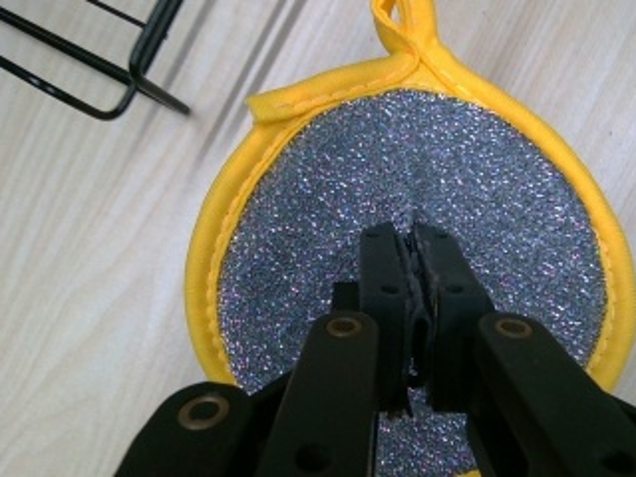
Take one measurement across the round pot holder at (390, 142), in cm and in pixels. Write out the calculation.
Real size: about 11.4 cm
Edge pixels: (207, 196), (600, 194)
Apparent size = sqrt((600 - 207)^2 + (196 - 194)^2) = 393 px
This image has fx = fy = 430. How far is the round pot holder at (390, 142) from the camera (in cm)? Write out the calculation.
Depth = focal length * real size / apparent size = 430 * 11.4 / 393 = 12.5 cm
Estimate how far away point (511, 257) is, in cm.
11.9
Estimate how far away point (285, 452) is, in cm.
4.9
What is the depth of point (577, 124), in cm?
17.0
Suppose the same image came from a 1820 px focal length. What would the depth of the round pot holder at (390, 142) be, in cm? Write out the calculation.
Depth = focal length * real size / apparent size = 1820 * 11.4 / 393 = 52.8 cm
